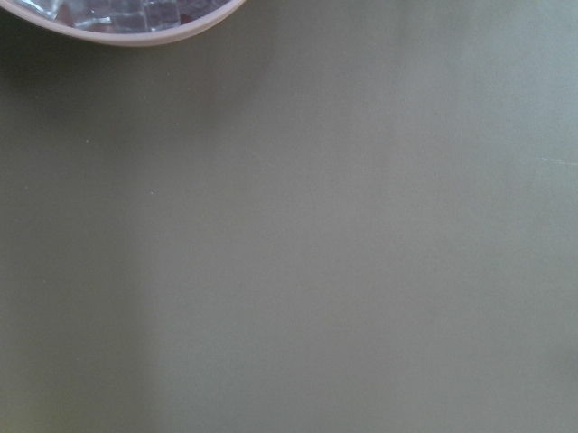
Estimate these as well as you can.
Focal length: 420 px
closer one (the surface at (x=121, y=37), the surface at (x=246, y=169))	the surface at (x=121, y=37)
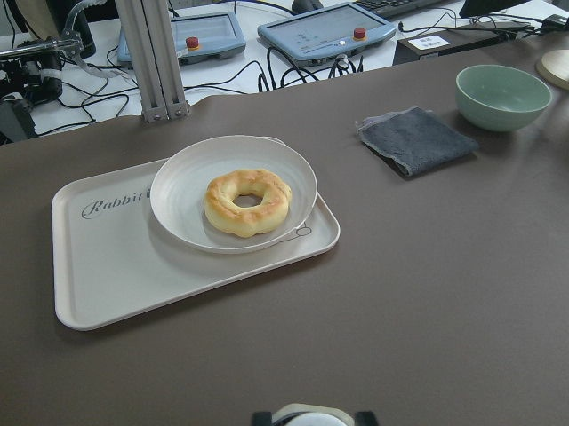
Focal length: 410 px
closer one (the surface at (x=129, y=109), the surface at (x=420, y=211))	the surface at (x=420, y=211)
